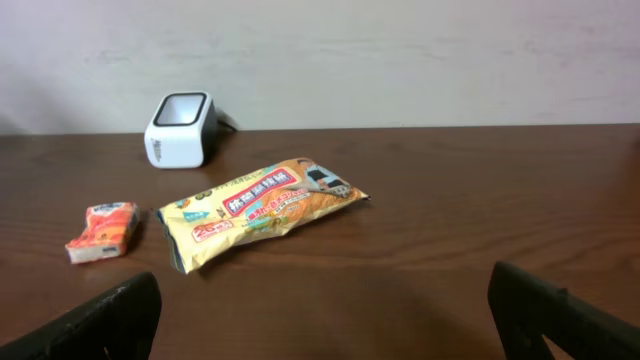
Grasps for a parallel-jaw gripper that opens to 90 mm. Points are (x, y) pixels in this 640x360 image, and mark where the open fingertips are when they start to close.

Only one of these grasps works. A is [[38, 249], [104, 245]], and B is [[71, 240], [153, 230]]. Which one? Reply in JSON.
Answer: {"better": "B", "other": "finger_hits_object"}

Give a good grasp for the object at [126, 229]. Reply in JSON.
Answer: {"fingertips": [[61, 254], [145, 243]]}

